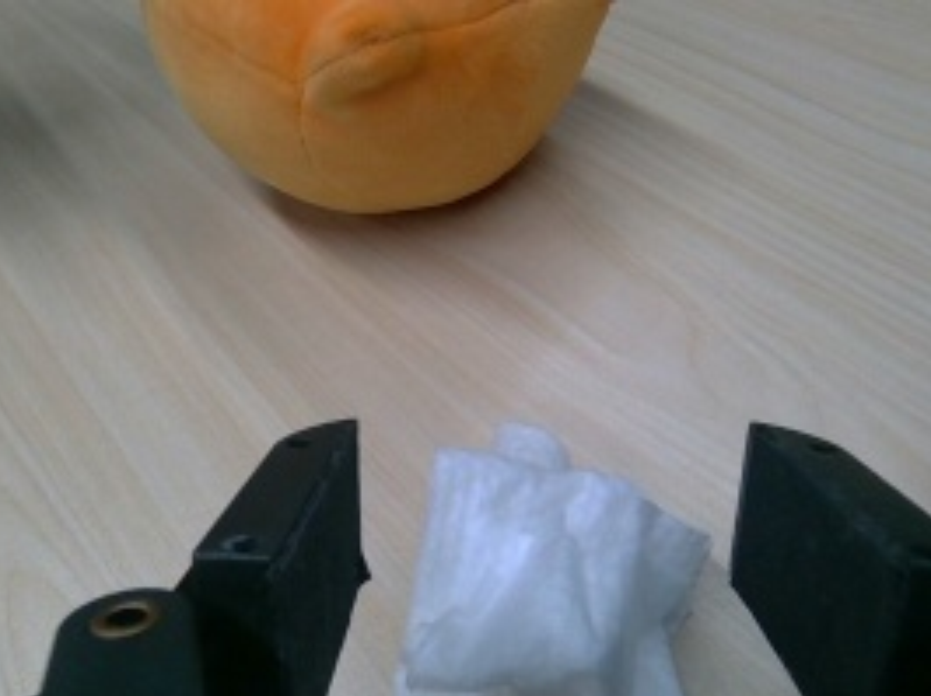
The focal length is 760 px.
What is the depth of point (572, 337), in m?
0.220
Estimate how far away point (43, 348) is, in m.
0.241
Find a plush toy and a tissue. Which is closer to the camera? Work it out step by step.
Plush toy: pixel (376, 99), depth ≈ 19.6 cm
Tissue: pixel (561, 564), depth ≈ 13.1 cm
Depths: 13.1 < 19.6
Answer: tissue
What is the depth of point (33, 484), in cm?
20.9
